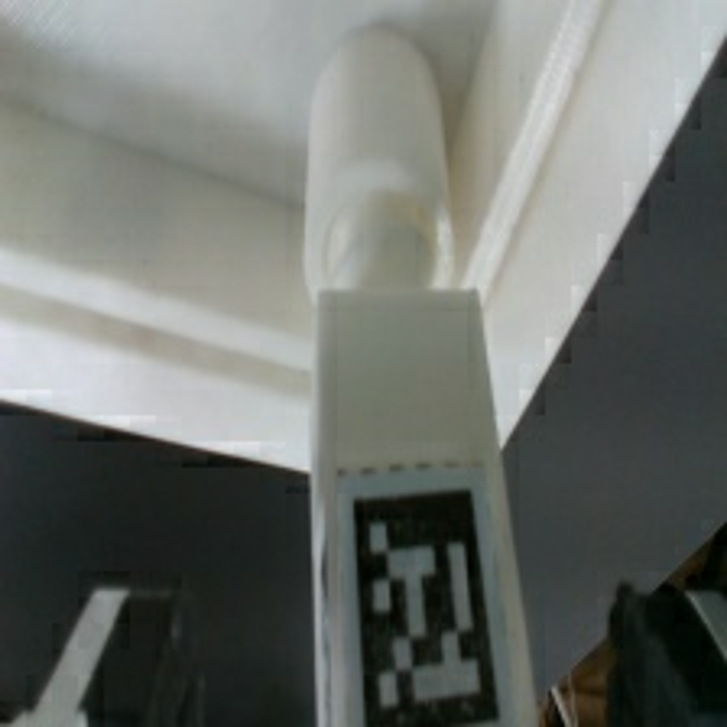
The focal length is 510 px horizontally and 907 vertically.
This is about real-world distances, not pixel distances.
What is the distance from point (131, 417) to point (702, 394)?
7.72 inches

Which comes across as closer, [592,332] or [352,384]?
[352,384]

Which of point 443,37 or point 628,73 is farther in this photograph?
point 443,37

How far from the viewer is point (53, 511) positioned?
217mm

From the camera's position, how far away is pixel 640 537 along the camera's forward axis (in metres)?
0.242

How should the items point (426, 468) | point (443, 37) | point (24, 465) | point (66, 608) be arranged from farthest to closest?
point (66, 608) > point (24, 465) > point (443, 37) > point (426, 468)

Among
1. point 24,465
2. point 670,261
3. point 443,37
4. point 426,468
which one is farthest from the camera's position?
point 24,465

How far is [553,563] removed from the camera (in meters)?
0.252

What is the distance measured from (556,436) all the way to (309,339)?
0.114m

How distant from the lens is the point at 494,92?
0.369 feet

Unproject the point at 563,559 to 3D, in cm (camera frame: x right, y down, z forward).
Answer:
(9.5, 5.5, 25.1)

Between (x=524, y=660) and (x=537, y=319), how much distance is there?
0.175ft

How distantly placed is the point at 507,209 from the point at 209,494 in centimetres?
15.0

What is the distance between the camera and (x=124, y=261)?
12.4 cm

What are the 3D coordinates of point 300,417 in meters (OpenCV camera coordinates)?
(-0.020, 0.009, 0.146)

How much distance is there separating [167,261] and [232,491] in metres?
0.096

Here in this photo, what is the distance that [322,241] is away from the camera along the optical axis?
11.3 cm

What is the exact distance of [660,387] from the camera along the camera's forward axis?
0.188 metres

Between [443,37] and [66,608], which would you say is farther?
[66,608]

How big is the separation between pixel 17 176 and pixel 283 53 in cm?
6.6

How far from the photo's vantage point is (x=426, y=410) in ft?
0.307

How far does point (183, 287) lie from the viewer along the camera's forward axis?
4.96 inches

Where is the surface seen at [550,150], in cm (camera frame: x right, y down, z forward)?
(3.6, -2.3, 10.1)
